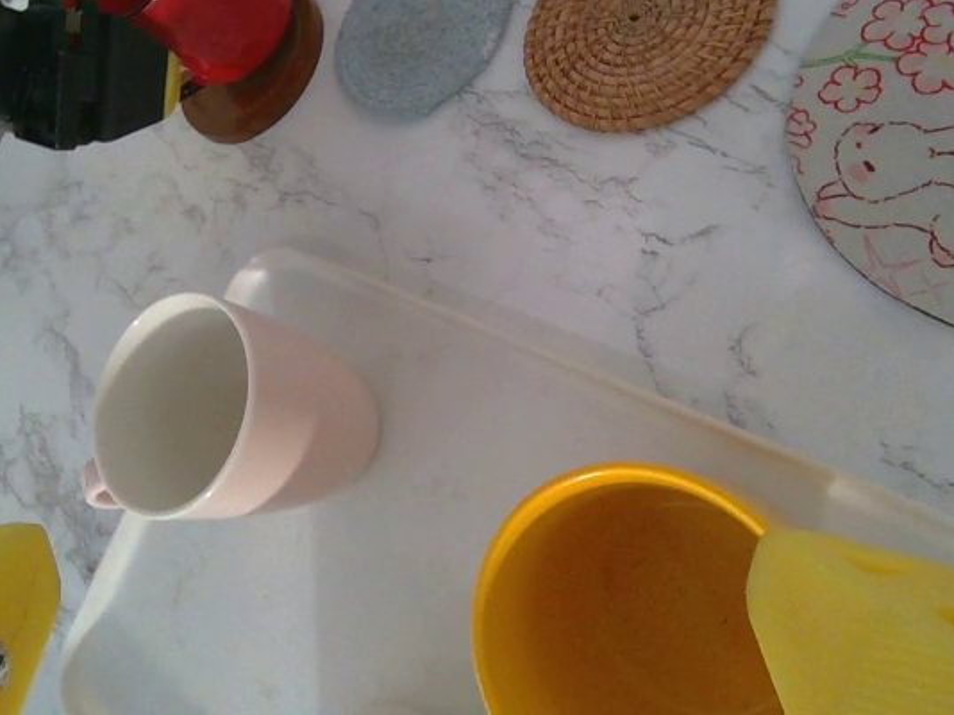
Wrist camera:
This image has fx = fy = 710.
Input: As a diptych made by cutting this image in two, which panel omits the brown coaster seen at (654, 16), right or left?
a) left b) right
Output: a) left
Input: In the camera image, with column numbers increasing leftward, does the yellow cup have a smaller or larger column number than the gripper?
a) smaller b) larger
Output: a) smaller
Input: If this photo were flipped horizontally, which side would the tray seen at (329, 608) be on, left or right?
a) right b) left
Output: a) right
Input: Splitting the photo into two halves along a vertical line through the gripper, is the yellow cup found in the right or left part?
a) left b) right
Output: b) right
